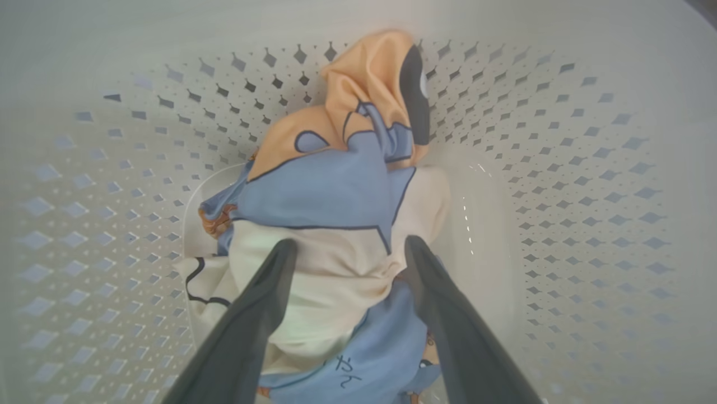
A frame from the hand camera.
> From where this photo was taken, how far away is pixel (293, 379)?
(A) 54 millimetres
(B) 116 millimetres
B
